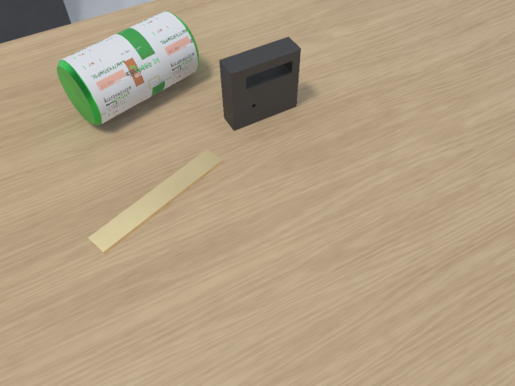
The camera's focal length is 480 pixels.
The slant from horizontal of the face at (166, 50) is 53°.
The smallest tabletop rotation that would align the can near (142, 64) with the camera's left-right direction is 43°.
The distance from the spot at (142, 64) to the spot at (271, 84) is 12 cm.
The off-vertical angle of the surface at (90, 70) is 62°.
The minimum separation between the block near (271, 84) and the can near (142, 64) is 6 cm.
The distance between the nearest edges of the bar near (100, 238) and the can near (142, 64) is 8 cm.
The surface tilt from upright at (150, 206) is 90°.
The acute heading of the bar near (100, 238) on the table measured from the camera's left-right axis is 47°.
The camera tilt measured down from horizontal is 52°.
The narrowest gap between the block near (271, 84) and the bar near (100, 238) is 4 cm.
